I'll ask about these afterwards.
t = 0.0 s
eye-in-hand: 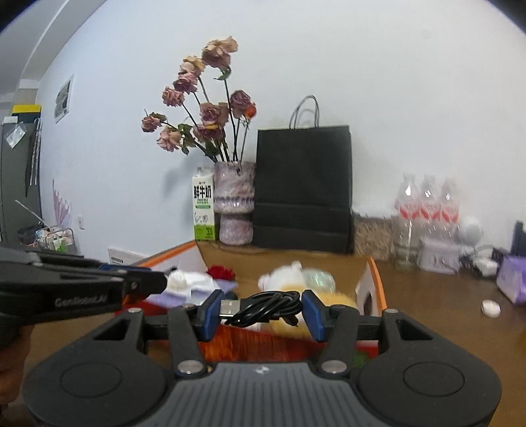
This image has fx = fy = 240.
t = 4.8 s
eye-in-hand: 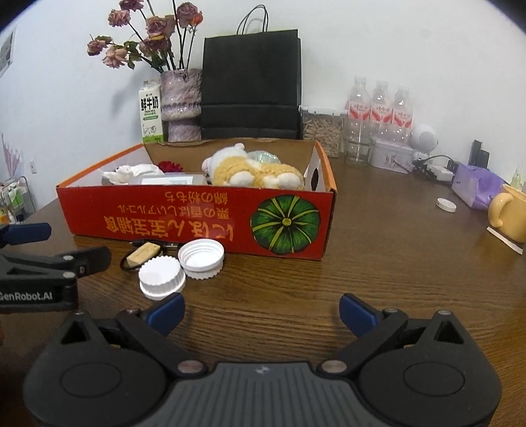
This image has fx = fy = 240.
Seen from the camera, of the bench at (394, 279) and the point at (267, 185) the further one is the point at (267, 185).
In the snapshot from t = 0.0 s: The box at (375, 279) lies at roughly 29.2 cm from the camera.
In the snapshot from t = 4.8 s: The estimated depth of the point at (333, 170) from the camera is 48.6 cm.
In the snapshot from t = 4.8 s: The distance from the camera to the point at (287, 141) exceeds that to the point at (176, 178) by 15.5 cm.
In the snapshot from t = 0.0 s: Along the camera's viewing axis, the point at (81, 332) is 26.6 cm out.
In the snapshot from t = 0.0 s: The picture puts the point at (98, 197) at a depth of 117.5 cm.
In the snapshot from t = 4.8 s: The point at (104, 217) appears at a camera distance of 23.6 cm.
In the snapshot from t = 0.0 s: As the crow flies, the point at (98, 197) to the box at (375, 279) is 144.1 cm.
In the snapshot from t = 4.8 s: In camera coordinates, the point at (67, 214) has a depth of 24.4 cm.
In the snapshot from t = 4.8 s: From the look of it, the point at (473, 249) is 24.4 cm from the camera.
